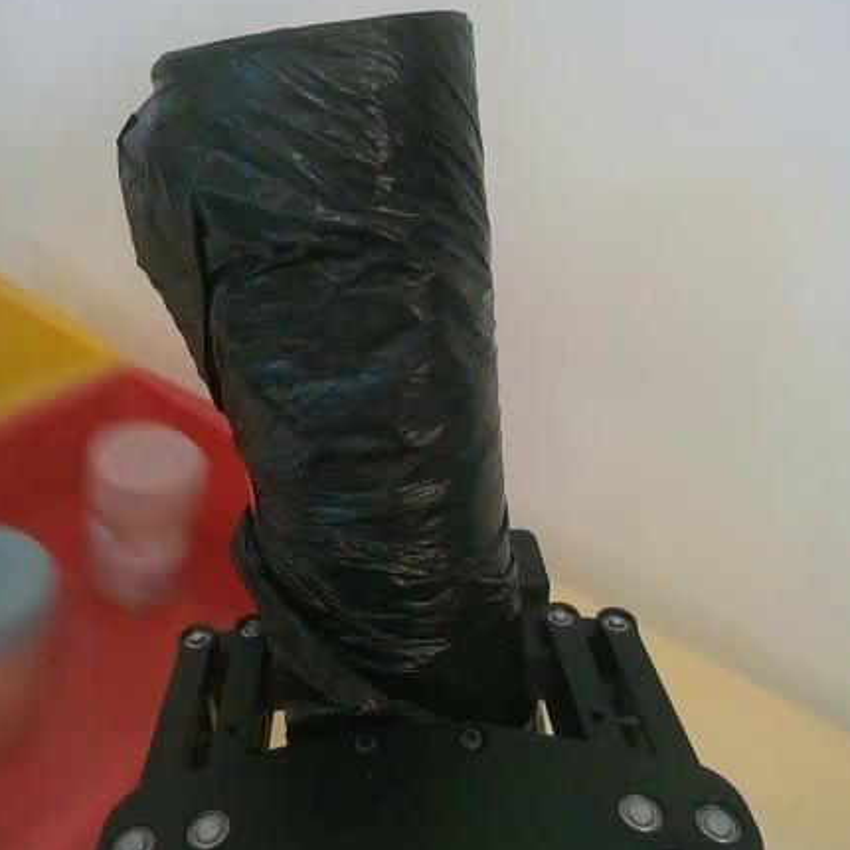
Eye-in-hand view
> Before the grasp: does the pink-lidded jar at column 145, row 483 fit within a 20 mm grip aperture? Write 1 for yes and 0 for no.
0
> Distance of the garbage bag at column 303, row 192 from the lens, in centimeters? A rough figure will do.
It's 10 cm away.
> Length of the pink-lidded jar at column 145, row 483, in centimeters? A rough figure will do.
I'd guess 9 cm.
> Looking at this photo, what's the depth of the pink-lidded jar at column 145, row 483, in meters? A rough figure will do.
It's roughly 0.33 m from the lens.
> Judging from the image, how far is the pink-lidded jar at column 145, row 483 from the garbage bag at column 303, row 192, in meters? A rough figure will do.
Estimated: 0.26 m.
